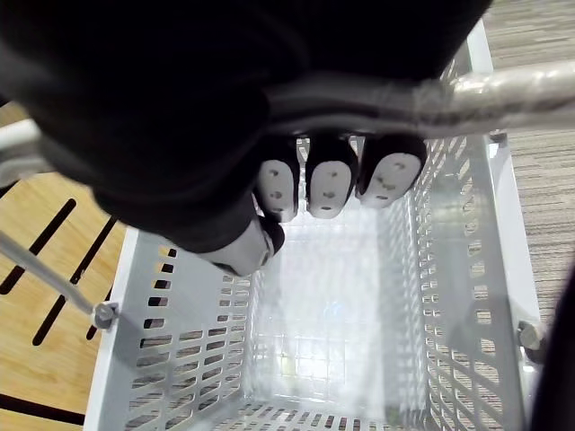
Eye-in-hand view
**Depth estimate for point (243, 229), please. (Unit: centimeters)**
8.6 centimeters.

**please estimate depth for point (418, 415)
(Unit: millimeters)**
273 millimeters.

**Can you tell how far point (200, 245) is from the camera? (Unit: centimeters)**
8.3 centimeters.

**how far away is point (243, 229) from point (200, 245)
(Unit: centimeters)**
1.4 centimeters.

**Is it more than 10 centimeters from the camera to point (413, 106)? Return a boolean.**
False

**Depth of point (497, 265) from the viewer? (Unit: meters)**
0.124 meters.

